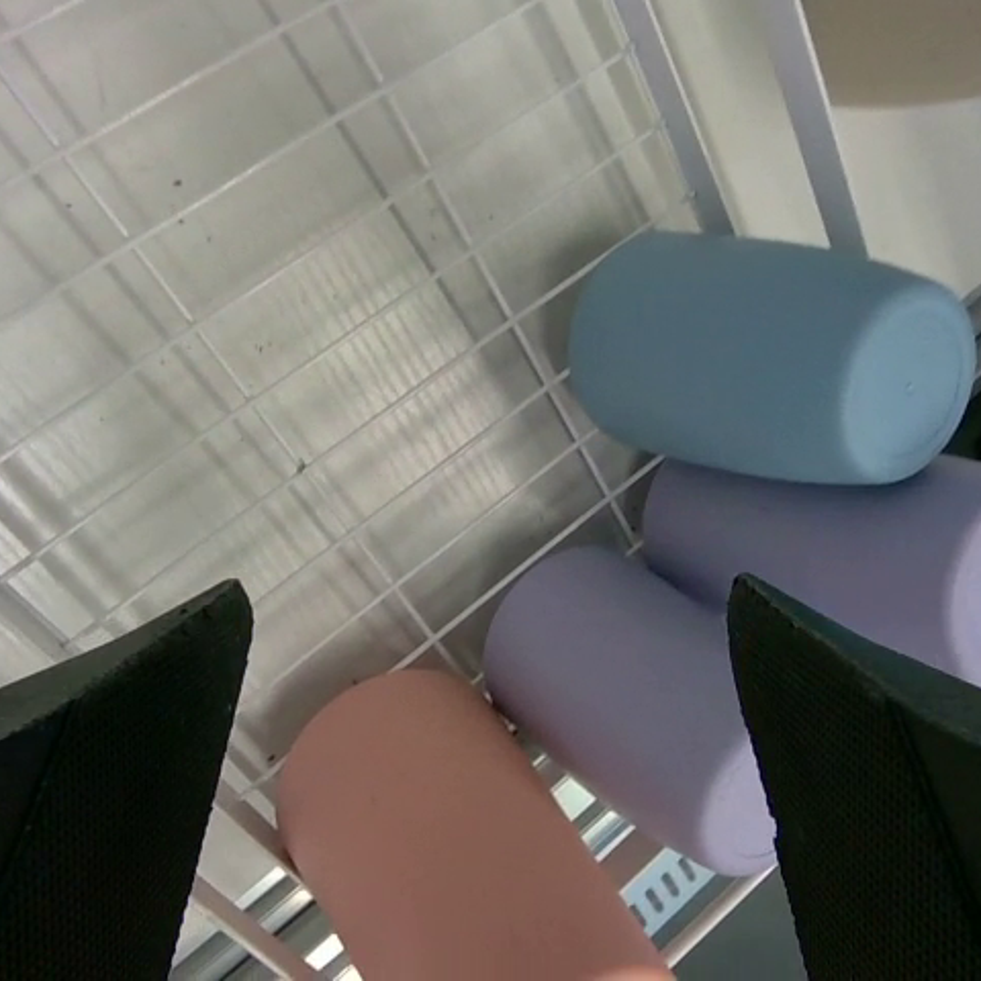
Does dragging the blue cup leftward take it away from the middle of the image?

no

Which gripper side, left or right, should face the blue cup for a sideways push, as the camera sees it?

right

